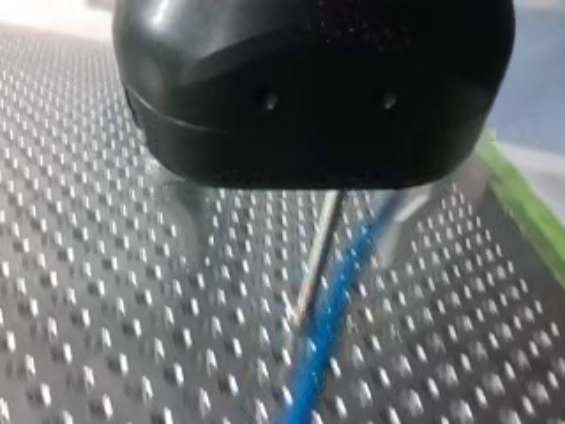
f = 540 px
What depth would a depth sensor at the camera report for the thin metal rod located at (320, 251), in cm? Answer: 22.3 centimeters
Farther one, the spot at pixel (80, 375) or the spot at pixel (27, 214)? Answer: The spot at pixel (27, 214)
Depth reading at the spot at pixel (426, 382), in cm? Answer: 21.9 centimeters
